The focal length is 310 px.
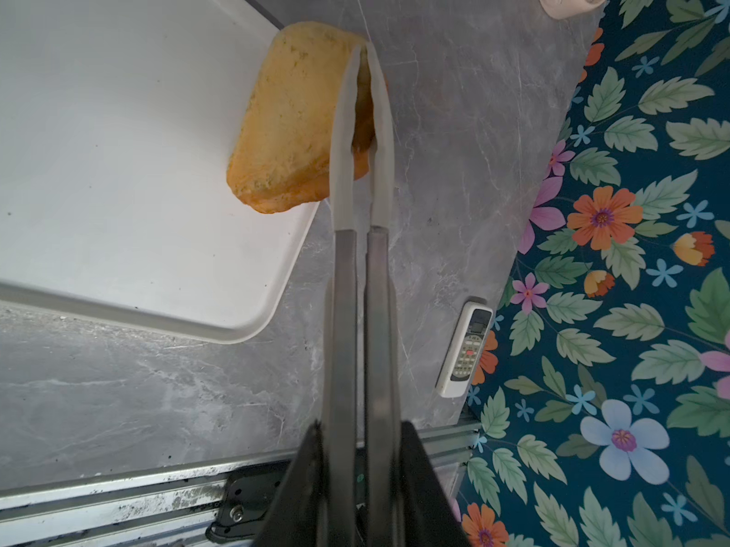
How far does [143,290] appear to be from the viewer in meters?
0.219

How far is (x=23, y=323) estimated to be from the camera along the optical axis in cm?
19.1

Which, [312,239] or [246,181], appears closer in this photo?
[246,181]

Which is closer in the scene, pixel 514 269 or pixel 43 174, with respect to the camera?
pixel 43 174

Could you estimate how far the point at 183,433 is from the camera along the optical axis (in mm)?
267

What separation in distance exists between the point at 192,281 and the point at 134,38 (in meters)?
0.150

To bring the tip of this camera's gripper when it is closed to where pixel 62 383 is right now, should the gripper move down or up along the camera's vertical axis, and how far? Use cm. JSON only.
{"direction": "down", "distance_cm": 2.3}

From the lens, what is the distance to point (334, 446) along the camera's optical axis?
72 millimetres

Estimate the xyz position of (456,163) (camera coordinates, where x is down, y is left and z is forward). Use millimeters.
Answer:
(-119, -106, 356)

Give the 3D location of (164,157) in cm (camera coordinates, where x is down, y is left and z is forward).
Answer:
(-7.4, 13.6, 20.3)

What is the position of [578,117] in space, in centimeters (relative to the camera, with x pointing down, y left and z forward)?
(-23.7, -34.3, 49.8)

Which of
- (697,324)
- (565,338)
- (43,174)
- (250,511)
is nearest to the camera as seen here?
(43,174)

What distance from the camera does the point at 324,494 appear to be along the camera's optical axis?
68 millimetres

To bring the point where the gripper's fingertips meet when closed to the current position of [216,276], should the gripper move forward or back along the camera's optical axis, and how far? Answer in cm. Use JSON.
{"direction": "forward", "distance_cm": 14.7}

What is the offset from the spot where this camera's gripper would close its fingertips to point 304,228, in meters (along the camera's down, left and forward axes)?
(-0.085, 0.049, 0.172)

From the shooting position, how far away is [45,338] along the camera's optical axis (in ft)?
0.652

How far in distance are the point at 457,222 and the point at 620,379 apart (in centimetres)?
29.0

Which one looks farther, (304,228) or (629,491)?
(629,491)

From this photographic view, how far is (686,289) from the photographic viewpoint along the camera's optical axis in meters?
0.378

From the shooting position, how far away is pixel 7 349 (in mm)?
190

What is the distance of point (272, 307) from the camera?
26.8cm

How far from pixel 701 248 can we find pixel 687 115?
0.543ft

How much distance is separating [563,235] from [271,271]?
1.491 feet

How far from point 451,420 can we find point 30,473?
0.471 m

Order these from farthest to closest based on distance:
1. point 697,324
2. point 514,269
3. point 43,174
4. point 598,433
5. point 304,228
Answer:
point 514,269, point 598,433, point 697,324, point 304,228, point 43,174

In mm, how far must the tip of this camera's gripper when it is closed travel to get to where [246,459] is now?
273

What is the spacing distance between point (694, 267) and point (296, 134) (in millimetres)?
483
